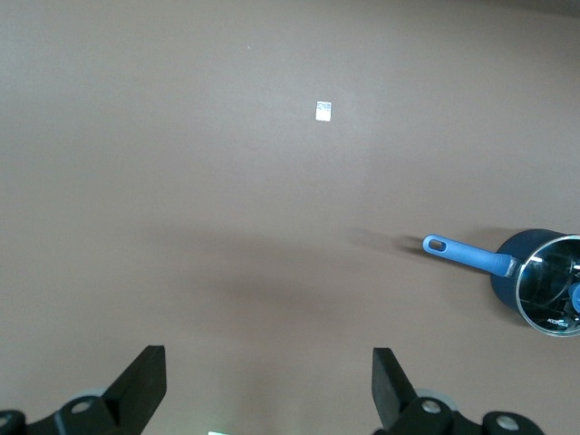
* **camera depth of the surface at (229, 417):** 68.7cm
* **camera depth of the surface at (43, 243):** 62.4cm
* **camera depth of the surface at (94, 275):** 63.6cm
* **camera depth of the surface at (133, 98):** 58.5cm
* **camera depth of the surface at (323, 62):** 57.9cm
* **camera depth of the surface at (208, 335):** 65.7cm
